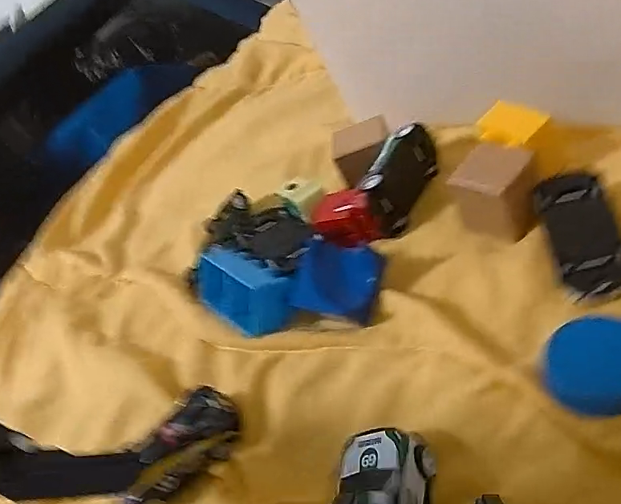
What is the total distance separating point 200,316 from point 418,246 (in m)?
0.112

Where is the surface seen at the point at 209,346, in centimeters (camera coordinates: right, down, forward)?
(-4.8, 4.3, 28.0)

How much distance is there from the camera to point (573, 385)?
0.566ft

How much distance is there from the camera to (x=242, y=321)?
0.276 meters

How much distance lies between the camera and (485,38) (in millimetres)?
268

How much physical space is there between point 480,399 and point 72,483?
0.145 m

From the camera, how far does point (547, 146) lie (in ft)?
0.830

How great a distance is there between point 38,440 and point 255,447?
0.490ft

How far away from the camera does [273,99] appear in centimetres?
44.0

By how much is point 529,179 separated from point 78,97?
76.5 centimetres

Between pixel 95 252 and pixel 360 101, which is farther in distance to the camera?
pixel 95 252

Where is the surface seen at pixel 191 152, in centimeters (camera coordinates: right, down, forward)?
(-9.0, -7.6, 44.3)

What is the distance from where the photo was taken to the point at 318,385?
0.765 ft

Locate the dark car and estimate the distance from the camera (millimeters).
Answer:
(183, 444), 225 millimeters

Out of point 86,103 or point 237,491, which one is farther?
point 86,103

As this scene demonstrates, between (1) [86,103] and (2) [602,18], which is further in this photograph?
(1) [86,103]

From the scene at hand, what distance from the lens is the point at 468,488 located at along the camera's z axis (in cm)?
17.1

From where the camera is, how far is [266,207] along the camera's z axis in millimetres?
341
